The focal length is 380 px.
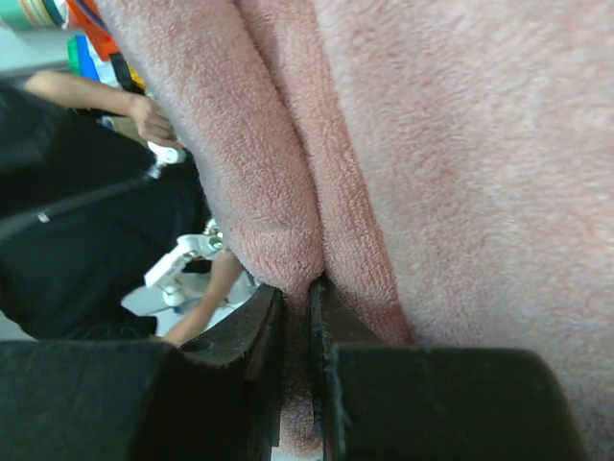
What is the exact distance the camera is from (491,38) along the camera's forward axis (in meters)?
0.068

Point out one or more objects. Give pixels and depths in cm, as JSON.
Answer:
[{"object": "towel", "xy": [451, 144], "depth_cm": 8.2}]

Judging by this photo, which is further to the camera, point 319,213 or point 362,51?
point 319,213

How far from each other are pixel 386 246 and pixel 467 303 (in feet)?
0.088

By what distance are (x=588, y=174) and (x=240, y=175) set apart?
81 millimetres

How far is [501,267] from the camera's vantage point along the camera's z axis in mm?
81

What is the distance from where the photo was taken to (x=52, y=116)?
15.4 centimetres

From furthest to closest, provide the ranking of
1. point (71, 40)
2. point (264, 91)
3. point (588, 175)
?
point (71, 40) → point (264, 91) → point (588, 175)

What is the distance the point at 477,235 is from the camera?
84 mm

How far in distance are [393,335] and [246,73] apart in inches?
3.62

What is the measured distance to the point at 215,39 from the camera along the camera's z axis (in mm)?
101

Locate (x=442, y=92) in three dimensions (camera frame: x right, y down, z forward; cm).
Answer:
(2.7, -2.9, 7.9)

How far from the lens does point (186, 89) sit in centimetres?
10.3

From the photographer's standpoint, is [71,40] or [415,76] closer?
[415,76]

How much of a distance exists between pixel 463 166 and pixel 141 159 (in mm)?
131

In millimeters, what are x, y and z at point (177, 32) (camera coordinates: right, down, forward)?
(-37, -53, 100)

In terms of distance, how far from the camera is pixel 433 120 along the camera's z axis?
0.083m

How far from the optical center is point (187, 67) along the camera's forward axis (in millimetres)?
102
